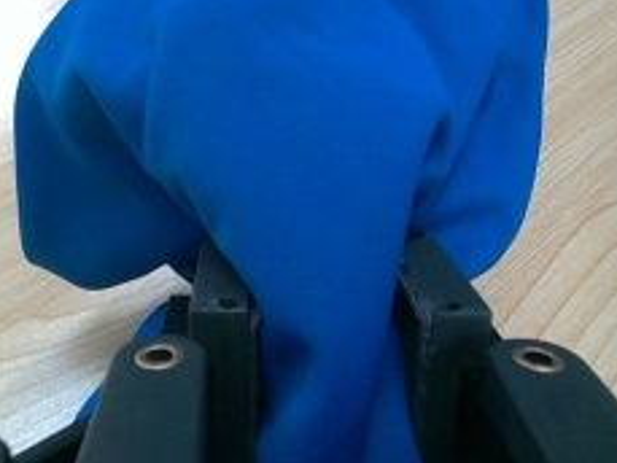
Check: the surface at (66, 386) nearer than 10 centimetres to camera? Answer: No.
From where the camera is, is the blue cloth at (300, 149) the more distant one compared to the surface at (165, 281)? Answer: No.
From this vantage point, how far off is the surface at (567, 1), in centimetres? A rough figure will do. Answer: Somewhere near 32 centimetres.
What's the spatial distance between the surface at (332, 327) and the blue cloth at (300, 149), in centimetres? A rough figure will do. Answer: Close to 2 centimetres.
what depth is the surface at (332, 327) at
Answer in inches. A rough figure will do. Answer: Maybe 3 inches.
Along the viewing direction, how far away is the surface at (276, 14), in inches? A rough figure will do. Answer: That's 3 inches.
